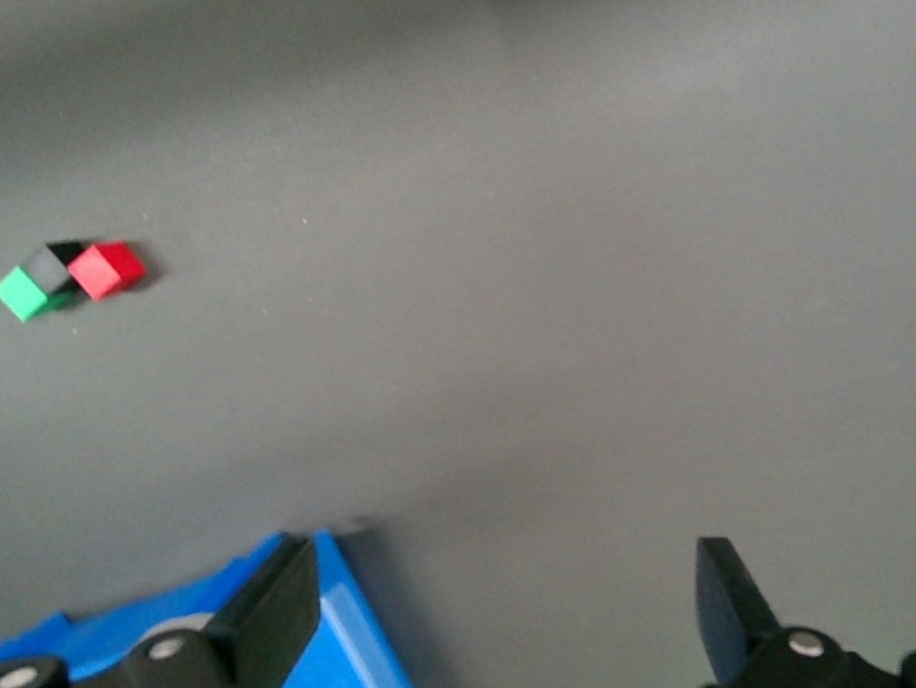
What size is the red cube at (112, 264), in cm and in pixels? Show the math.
Actual size ≈ 4.8 cm
Opposite edges: (84, 288), (129, 251)
Size in pixels = sqrt((129 - 84)^2 + (288 - 251)^2) = 58 px
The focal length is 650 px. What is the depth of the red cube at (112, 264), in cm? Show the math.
Depth = focal length * actual size / size in pixels = 650 * 4.8 / 58 = 53.8 cm
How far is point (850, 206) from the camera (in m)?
0.533
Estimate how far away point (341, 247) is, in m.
0.566
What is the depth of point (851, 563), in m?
0.604
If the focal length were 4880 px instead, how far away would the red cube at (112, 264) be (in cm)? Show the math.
Depth = focal length * actual size / size in pixels = 4880 * 4.8 / 58 = 403.9 cm
